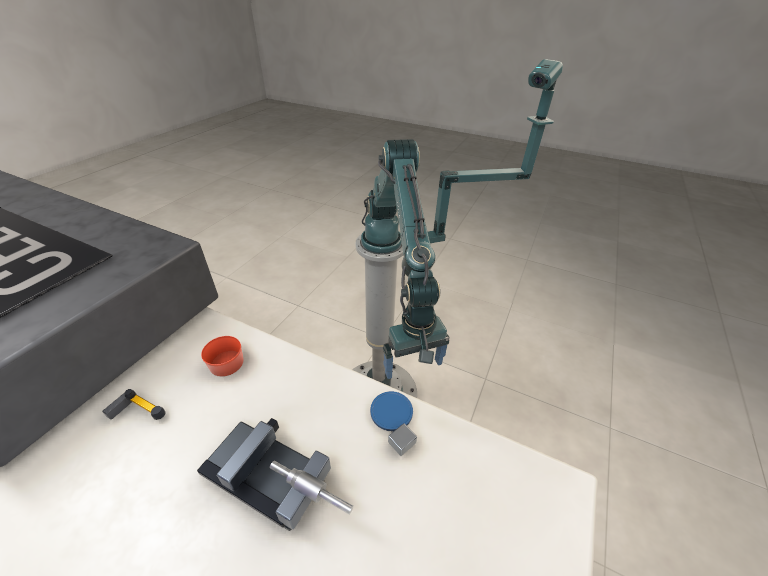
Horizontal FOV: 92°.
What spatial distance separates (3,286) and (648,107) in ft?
16.95

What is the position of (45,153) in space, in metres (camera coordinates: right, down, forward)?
(-3.355, -1.333, 3.702)

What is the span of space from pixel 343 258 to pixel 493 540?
221.1 centimetres

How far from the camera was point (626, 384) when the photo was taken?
195.1 cm

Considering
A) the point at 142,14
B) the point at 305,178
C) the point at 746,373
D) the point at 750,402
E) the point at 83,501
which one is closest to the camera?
the point at 83,501

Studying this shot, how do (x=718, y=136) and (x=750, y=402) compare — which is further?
(x=718, y=136)

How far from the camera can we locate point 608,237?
3.04 metres

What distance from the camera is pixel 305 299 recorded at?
2400 millimetres

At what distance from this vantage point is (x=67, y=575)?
0.66 m

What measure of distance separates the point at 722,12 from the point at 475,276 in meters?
3.45

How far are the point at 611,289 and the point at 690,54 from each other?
2.84 m

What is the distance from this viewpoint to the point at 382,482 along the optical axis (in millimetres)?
787

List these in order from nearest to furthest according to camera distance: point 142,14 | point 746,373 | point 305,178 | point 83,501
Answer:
1. point 83,501
2. point 746,373
3. point 305,178
4. point 142,14

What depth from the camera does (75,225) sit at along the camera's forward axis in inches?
44.11

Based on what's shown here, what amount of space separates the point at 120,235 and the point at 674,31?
4860 mm

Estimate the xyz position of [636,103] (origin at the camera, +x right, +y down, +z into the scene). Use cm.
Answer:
(268.8, -196.4, 397.5)

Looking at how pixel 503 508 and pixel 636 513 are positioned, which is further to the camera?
pixel 636 513

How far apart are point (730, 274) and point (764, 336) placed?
64.3 cm

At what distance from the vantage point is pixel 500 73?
14.365 feet

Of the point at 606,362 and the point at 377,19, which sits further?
the point at 377,19

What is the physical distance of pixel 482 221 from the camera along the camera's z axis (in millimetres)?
3196

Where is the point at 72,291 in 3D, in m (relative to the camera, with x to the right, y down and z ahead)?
(-0.747, 0.008, 0.896)

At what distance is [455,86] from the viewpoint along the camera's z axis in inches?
184.16
